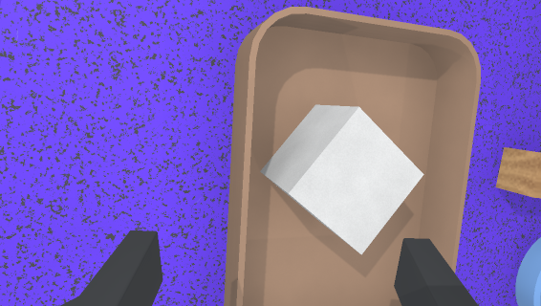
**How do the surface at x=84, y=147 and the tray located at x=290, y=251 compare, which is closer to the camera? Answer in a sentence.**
The surface at x=84, y=147 is nearer.

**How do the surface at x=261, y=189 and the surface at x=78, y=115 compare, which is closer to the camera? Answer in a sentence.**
The surface at x=78, y=115 is nearer.

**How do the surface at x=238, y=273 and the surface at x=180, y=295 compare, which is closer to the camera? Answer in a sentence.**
The surface at x=238, y=273 is nearer.

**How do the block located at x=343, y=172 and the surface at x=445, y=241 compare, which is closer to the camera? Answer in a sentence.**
The block located at x=343, y=172 is nearer.

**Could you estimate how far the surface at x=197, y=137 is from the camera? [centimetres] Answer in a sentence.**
It's roughly 21.8 cm from the lens.

